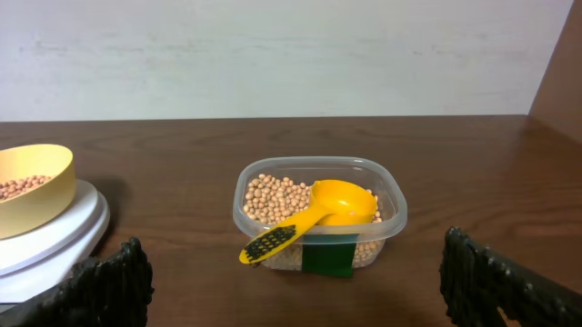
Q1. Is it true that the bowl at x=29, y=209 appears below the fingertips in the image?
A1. no

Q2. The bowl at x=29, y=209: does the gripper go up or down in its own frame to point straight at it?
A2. down

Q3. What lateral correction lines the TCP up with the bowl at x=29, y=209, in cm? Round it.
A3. 23 cm left

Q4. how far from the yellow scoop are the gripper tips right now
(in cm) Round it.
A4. 18 cm

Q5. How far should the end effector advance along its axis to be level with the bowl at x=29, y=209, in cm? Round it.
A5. 15 cm

